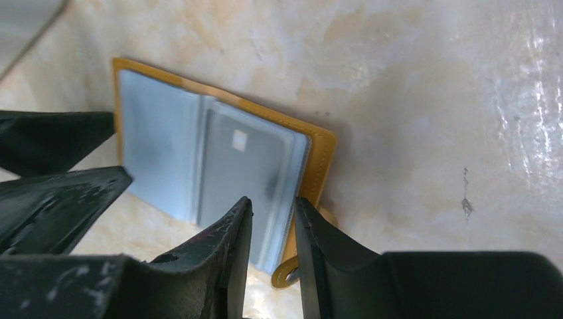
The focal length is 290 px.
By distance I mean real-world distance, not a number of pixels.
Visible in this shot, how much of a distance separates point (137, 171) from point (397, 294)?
211 millimetres

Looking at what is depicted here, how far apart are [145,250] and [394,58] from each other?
0.253m

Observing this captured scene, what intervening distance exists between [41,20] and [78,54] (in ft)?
0.100

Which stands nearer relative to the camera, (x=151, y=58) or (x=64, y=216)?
(x=64, y=216)

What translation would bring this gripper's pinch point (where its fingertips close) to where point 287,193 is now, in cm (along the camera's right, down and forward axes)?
(0.7, -0.4, 0.4)

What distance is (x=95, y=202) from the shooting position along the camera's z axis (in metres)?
0.156

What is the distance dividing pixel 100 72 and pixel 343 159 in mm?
189

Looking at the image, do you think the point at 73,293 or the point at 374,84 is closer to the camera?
the point at 73,293

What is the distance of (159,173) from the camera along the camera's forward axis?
199 mm

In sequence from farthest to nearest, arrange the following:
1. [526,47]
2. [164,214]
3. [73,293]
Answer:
[164,214]
[526,47]
[73,293]

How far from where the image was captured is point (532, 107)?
10.6cm

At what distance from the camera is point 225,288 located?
2.88 inches

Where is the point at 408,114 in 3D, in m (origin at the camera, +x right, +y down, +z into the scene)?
(0.056, -0.021, 0.126)

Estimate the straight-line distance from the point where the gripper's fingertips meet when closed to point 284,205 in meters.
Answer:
0.010

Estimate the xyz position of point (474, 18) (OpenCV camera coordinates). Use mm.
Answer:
(72, -53, 106)

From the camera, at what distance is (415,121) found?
0.126m

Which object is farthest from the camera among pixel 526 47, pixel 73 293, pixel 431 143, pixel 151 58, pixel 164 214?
pixel 164 214

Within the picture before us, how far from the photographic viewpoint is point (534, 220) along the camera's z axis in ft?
0.385

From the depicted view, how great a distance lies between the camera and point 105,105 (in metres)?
0.220

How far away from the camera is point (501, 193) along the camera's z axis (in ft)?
0.392

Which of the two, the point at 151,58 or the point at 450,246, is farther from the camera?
the point at 151,58

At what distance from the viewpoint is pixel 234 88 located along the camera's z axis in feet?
0.532

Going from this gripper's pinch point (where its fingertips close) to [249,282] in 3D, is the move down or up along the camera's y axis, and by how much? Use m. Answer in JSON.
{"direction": "down", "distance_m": 0.068}

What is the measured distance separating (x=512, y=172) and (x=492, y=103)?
1.17 inches

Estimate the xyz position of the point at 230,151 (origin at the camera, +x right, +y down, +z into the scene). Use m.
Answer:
(-0.029, -0.006, 0.164)

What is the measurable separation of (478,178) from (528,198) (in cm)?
1.9

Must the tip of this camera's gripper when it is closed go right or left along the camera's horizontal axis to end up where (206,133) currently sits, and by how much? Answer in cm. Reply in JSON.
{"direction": "left", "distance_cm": 4.0}
